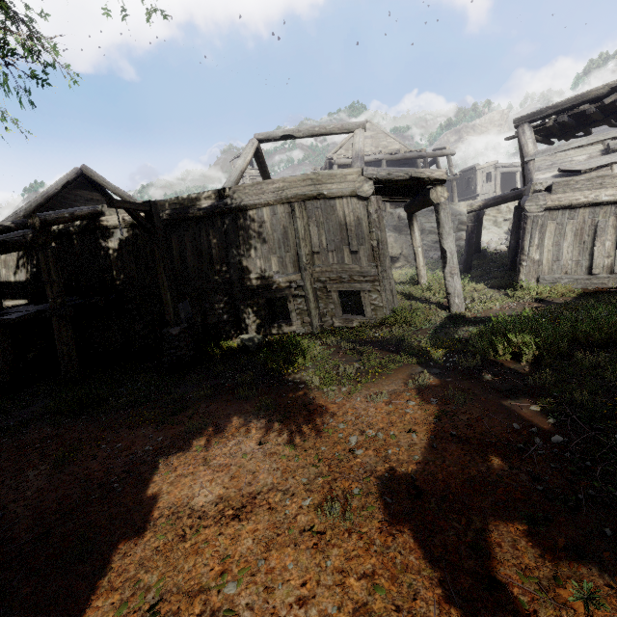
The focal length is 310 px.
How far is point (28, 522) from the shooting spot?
13.2 feet

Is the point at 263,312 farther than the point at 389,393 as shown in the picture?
Yes

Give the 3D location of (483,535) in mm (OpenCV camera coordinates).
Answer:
(1577, 2047, 2781)

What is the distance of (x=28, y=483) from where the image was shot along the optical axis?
191 inches

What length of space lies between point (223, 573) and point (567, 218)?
39.7 feet

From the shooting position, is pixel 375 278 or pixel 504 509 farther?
pixel 375 278

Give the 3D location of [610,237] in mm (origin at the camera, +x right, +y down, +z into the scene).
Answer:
(8848, -2074, 9031)

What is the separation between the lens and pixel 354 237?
9.66 m

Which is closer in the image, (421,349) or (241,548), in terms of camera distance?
(241,548)

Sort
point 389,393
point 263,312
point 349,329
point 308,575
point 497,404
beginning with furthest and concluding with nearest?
point 263,312
point 349,329
point 389,393
point 497,404
point 308,575

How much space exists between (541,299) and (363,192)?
20.5ft

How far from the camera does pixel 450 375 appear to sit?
579 centimetres

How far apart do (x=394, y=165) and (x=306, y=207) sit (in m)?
24.9

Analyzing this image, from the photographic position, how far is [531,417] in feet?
13.8

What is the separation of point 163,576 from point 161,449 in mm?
2404

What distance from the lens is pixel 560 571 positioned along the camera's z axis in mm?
2402

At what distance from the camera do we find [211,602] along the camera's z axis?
265 cm

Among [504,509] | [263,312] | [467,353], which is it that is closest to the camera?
[504,509]

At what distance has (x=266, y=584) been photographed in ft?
8.86

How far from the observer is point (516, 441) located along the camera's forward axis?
3818mm

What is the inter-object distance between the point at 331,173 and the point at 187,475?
28.6ft

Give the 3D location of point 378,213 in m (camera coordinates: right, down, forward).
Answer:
(2.14, -2.90, 9.43)

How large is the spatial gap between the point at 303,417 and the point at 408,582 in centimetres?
293
